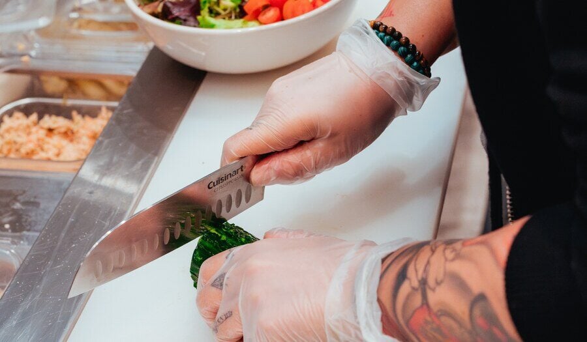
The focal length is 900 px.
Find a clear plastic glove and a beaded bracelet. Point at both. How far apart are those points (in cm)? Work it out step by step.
Clear plastic glove: at (295, 290), depth ≈ 65.2 cm
Beaded bracelet: at (402, 47), depth ≈ 76.9 cm
Offset in the image plane ≈ 21.2 cm
Depth offset = 76.9 - 65.2 = 11.7 cm
Distance = sqrt(offset in the image plane^2 + depth offset^2) = sqrt(21.2^2 + 11.7^2) = 24.2 cm
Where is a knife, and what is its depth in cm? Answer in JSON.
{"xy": [167, 225], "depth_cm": 71.9}
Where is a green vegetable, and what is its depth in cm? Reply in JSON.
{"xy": [217, 242], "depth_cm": 75.1}
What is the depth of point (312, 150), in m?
0.769
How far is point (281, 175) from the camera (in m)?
0.767
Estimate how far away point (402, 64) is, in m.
0.766
